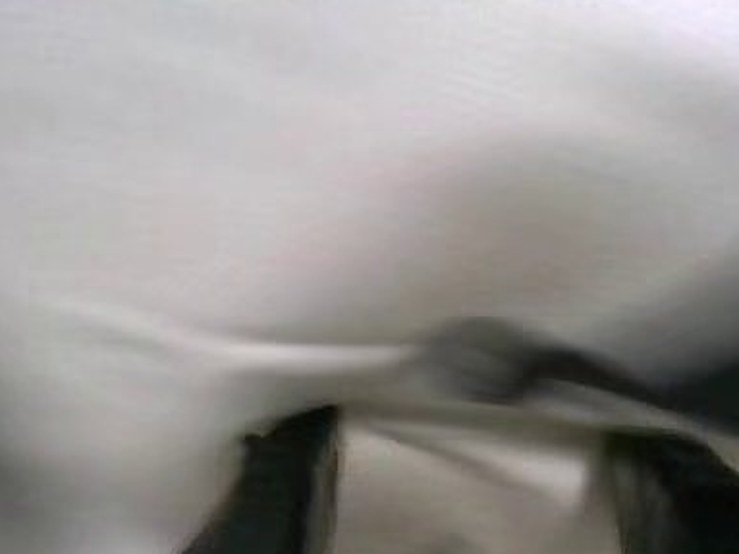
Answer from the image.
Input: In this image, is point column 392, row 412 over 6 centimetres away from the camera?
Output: Yes.
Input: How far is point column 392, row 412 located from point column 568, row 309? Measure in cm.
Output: 3 centimetres.
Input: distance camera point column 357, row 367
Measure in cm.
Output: 9 centimetres.
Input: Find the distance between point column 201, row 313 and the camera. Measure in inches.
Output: 4 inches.
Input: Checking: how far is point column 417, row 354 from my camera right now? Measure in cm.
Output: 9 centimetres.
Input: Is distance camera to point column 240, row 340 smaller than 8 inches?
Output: Yes.
